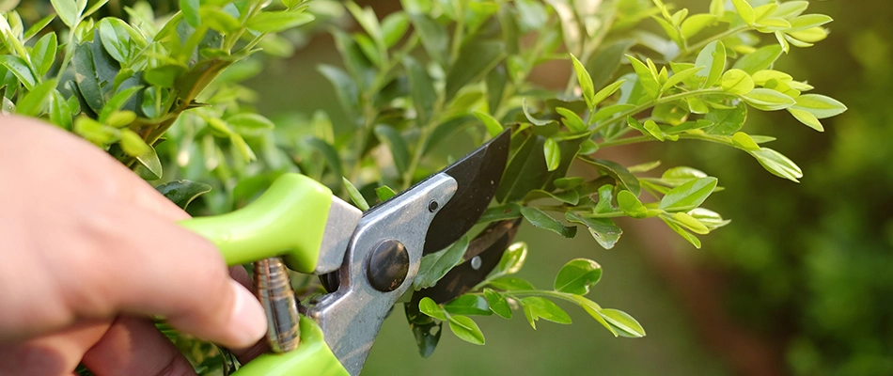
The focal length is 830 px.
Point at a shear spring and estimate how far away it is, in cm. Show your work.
Position in the image: (277, 305)
Opposite edges: (267, 258), (288, 351)
Span in pixels = √((288 − 267)² + (351 − 258)²) = 95 px
Actual span ≈ 2.8 cm
Depth = focal length × actual span / span in pixels = 830 × 2.8 / 95 = 24.5 cm
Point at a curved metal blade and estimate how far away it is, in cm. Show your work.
Position in the image: (469, 192)
Opposite edges: (427, 254), (508, 130)
Span in pixels = √((508 − 427)² + (254 − 130)²) = 148 px
Actual span ≈ 5.1 cm
Depth = focal length × actual span / span in pixels = 830 × 5.1 / 148 = 28.6 cm
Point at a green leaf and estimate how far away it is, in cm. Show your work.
Position in the image: (420, 90)
Opposite edges: (413, 58), (427, 124)
Span in pixels = √((427 − 413)² + (124 − 58)²) = 67 px
Actual span ≈ 3.0 cm
Depth = focal length × actual span / span in pixels = 830 × 3.0 / 67 = 37.2 cm
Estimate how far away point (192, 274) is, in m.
0.204
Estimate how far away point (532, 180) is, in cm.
29.7
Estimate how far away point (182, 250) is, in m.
0.204
